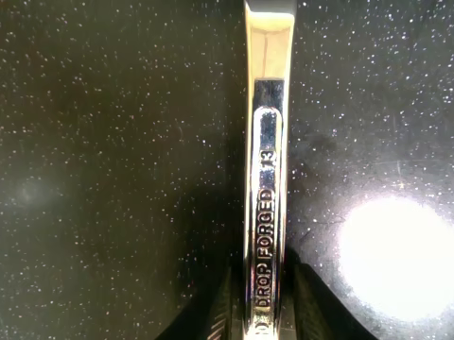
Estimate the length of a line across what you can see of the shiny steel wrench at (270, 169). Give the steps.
Actual size: about 1.1 cm
Opposite edges: (246, 169), (286, 170)
Apparent size = sqrt((286 - 246)^2 + (170 - 169)^2) = 40 px
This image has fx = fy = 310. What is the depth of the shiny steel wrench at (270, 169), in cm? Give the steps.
Depth = focal length * actual size / apparent size = 310 * 1.1 / 40 = 8.5 cm
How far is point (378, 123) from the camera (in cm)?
9.8
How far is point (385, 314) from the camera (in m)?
0.100
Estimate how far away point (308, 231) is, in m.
0.100
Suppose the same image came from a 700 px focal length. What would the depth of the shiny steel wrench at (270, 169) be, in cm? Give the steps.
Depth = focal length * actual size / apparent size = 700 * 1.1 / 40 = 19.3 cm
